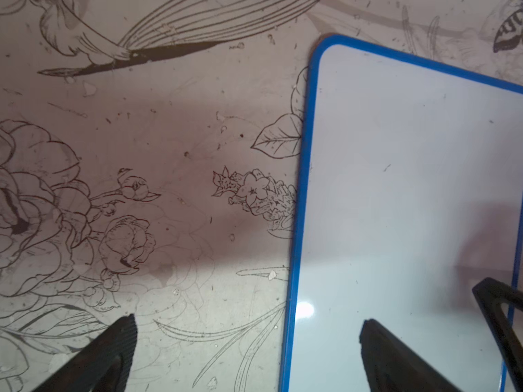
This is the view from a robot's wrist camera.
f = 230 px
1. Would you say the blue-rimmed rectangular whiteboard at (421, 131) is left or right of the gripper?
With the gripper as reference, the blue-rimmed rectangular whiteboard at (421, 131) sits to the right.
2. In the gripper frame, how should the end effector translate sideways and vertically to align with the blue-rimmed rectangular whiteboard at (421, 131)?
The sideways and vertical offset from the gripper's axis to the blue-rimmed rectangular whiteboard at (421, 131) is 131 millimeters right and 53 millimeters up.
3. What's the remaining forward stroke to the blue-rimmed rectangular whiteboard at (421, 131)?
The forward offset of the blue-rimmed rectangular whiteboard at (421, 131) from the gripper's fingertips along the gripper's axis is 116 millimeters.
